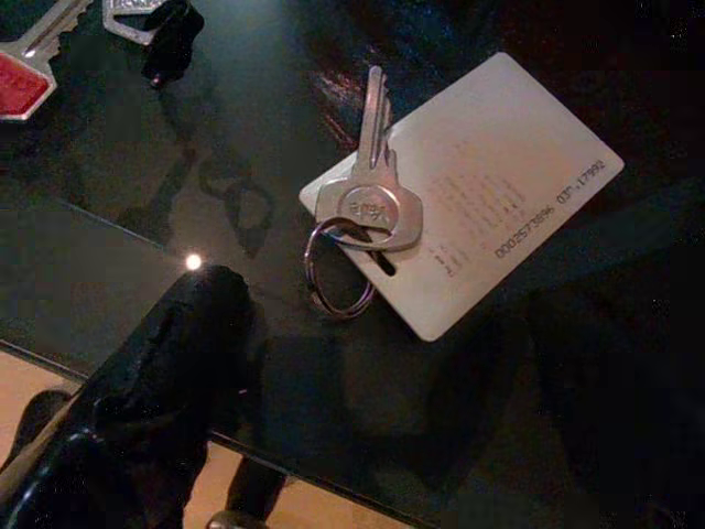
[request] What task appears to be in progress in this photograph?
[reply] The task is not certain, but it may involve picking up the keys or the card from the dark surface.
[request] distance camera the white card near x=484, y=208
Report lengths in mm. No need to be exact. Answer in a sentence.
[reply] The depth of the white card near x=484, y=208 is 119 millimeters.
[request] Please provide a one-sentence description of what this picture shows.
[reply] A silver key on a ring rests on a white card printed with numbers on a dark, glossy surface, with parts of other keys at the upper left and a black, finger-like object at the lower left.
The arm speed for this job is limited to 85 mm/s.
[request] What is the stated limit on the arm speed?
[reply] 85 mm/s
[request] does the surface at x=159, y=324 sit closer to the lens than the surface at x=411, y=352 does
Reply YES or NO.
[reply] YES
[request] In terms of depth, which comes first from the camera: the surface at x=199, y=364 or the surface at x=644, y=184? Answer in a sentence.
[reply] From the camera's viewpoint, the closer of the surface at x=199, y=364 and the surface at x=644, y=184 is the surface at x=199, y=364.
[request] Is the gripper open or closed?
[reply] It cannot be determined from this view.
